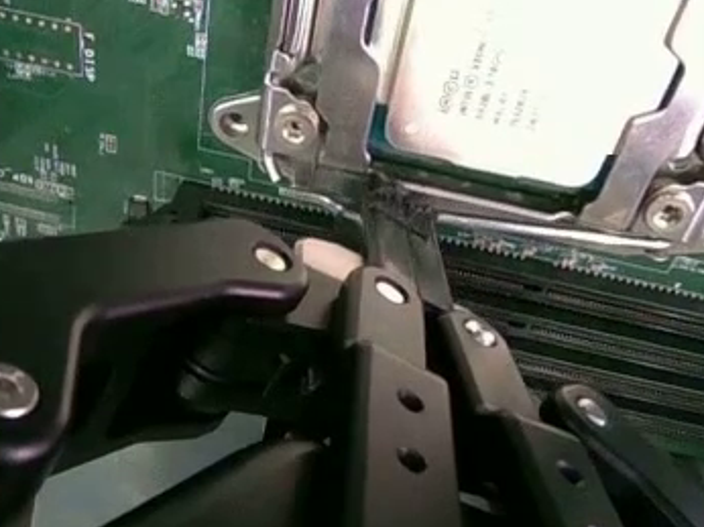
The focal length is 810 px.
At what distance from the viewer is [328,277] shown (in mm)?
125

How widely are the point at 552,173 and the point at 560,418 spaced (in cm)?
4.6

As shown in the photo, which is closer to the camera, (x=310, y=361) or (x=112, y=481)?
(x=310, y=361)

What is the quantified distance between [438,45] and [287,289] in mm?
50

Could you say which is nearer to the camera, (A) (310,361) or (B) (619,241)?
(A) (310,361)

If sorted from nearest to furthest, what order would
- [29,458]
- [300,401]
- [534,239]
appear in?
[29,458]
[300,401]
[534,239]

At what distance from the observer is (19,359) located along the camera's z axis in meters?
0.076

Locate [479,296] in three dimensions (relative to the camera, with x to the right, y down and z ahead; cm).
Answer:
(2.6, 0.7, 16.9)

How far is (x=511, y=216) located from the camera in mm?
152

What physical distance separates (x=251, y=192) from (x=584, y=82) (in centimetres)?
6.8

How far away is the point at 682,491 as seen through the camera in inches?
4.34

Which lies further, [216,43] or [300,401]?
[216,43]

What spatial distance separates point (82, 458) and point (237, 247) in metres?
0.035

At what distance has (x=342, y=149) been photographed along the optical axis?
5.79 inches

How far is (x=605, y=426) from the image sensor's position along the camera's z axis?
0.391ft

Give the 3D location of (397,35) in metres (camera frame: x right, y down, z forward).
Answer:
(0.007, -0.037, 0.133)

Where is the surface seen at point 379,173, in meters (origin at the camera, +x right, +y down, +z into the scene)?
(0.005, -0.017, 0.152)

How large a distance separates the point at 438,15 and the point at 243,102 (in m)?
0.041

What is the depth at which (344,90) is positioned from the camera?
140 mm

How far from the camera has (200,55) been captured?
0.147 meters

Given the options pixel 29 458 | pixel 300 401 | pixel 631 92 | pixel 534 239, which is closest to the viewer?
pixel 29 458

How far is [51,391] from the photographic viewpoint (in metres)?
0.074

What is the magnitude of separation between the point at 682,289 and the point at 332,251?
7.7 centimetres
